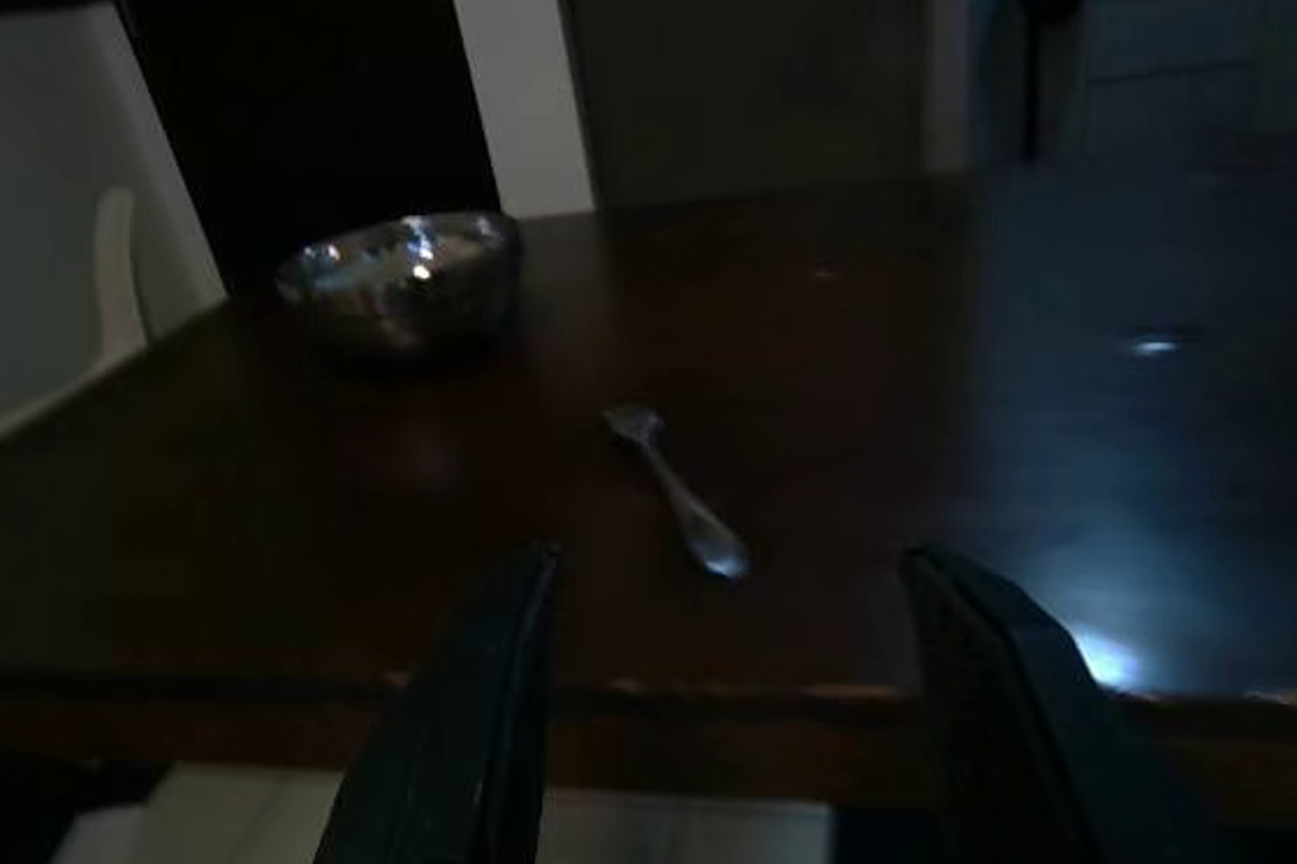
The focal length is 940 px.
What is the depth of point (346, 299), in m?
0.579
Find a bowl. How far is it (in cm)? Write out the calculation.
Location: (415, 288)
Endpoints: (301, 316), (517, 262)
Size in pixels = sqrt((517 - 301)^2 + (316 - 262)^2) = 223 px
Physical size ≈ 14.4 cm
Depth = focal length * physical size / size in pixels = 940 * 14.4 / 223 = 60.7 cm
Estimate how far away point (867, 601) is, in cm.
33.8
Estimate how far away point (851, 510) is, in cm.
38.9
